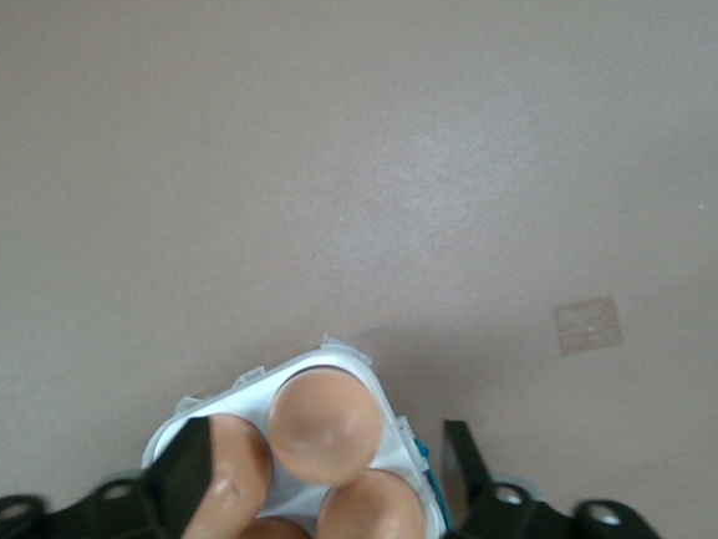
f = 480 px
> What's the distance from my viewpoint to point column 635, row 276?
About 0.225m
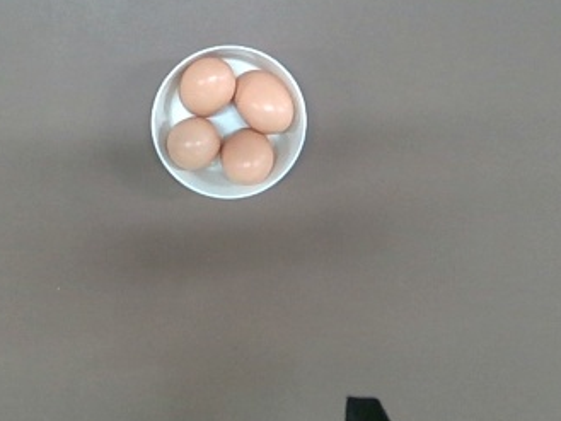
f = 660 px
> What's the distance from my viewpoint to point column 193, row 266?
About 0.584m
